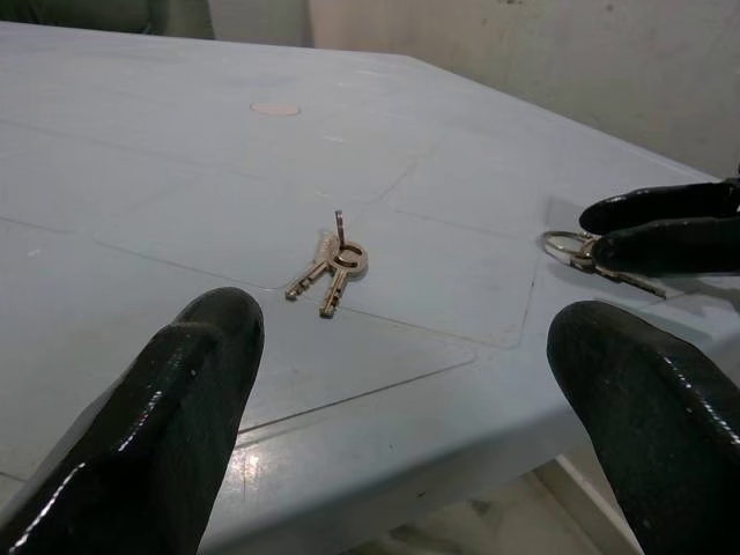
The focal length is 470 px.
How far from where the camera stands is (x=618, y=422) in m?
0.079

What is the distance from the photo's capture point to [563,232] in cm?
30.8

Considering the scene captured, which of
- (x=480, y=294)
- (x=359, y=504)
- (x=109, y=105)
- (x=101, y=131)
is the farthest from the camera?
(x=109, y=105)

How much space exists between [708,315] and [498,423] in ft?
0.504

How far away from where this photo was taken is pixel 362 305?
21.8 centimetres

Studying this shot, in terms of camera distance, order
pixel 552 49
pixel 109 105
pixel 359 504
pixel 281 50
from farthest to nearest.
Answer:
pixel 552 49, pixel 281 50, pixel 109 105, pixel 359 504

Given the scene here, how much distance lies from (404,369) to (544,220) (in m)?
0.187

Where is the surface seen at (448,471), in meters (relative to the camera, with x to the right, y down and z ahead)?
(0.025, 0.067, 0.159)

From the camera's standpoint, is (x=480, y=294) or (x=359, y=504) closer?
(x=359, y=504)

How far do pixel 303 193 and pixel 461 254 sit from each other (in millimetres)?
112

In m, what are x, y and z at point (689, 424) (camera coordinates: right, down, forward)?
(0.044, 0.021, 0.064)

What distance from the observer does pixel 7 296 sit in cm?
19.1

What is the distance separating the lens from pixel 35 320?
18.3 centimetres

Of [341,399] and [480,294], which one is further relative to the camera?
[480,294]

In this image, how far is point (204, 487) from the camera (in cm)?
7.4

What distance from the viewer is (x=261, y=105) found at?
0.467 metres

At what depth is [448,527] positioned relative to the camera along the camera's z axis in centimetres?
88.1

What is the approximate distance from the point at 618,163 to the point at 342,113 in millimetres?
280

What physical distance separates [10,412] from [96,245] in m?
0.101

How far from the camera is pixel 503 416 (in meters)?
0.174

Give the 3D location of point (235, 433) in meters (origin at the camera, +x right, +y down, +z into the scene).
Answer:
(-0.027, 0.030, 0.090)

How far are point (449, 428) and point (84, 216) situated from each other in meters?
0.216

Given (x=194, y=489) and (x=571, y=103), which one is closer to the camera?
(x=194, y=489)
